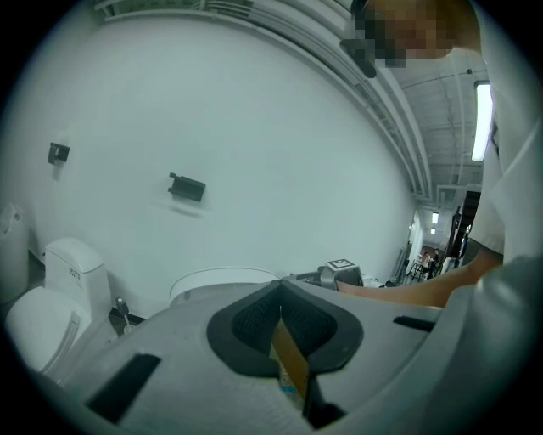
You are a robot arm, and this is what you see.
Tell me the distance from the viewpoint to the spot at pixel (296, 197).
As far as I can tell, the spot at pixel (296, 197) is 33.5 inches from the camera.
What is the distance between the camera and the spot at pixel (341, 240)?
In camera coordinates, the spot at pixel (341, 240) has a depth of 44.1 inches.
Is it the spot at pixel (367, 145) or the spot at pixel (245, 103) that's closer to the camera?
Of the spot at pixel (367, 145) and the spot at pixel (245, 103), the one in front from the camera's view is the spot at pixel (245, 103).
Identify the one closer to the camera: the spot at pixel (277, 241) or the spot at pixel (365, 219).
Of the spot at pixel (277, 241) and the spot at pixel (365, 219), the camera is closer to the spot at pixel (277, 241).
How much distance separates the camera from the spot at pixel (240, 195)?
The depth at the spot at pixel (240, 195) is 27.8 inches.
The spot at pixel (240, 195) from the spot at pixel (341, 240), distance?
Measured point to point, the spot at pixel (240, 195) and the spot at pixel (341, 240) are 38.4 inches apart.
